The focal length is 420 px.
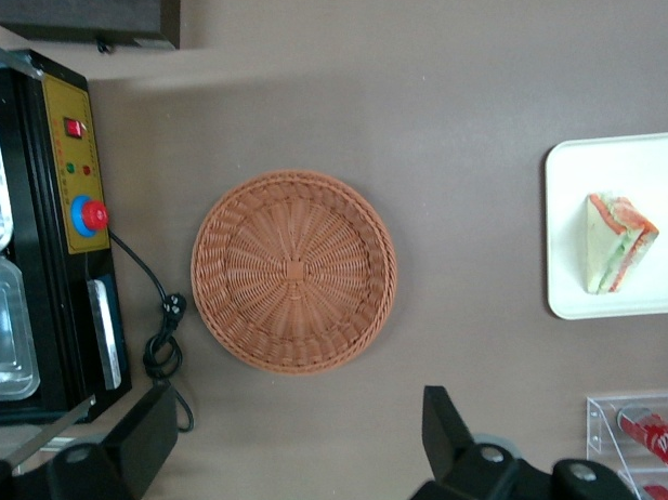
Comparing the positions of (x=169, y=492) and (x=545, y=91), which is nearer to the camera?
(x=545, y=91)

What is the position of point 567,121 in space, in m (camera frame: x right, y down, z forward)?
(0.341, -0.187, 0.613)

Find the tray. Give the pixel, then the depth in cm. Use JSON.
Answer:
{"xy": [591, 175], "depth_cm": 61.7}

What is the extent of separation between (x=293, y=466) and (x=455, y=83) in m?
0.649

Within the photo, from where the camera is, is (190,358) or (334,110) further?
(190,358)

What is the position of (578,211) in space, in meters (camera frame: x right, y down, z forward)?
(0.364, -0.057, 0.623)

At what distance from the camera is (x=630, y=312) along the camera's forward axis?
24.91 inches

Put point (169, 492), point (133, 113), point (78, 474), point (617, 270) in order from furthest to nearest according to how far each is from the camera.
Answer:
point (169, 492), point (133, 113), point (617, 270), point (78, 474)

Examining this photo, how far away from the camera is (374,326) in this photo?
596 mm

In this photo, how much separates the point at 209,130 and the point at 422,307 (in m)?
0.421

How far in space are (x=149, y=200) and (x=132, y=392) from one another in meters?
0.312

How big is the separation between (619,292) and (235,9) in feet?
2.335

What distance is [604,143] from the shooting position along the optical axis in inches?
24.03

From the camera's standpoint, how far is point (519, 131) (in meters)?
0.616

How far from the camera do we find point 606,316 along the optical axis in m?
0.639

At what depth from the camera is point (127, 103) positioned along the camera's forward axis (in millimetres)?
630

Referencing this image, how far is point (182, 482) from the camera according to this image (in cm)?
68.8

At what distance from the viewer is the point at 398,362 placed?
0.657m
